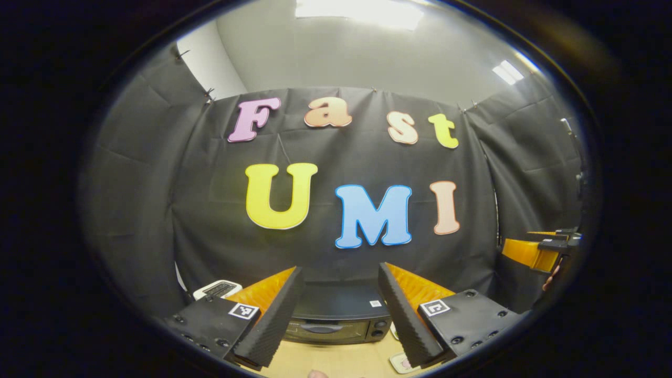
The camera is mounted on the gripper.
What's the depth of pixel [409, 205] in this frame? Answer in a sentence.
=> It's about 0.758 m away.
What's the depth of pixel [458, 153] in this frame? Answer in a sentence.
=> It's about 0.809 m away.
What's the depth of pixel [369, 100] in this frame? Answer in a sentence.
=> It's about 0.853 m away.
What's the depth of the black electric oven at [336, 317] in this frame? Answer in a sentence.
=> It's about 0.345 m away.
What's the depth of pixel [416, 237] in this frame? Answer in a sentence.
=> It's about 0.732 m away.
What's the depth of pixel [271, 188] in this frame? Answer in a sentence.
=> It's about 0.735 m away.
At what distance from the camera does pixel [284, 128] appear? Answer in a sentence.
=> The depth is 0.800 m.
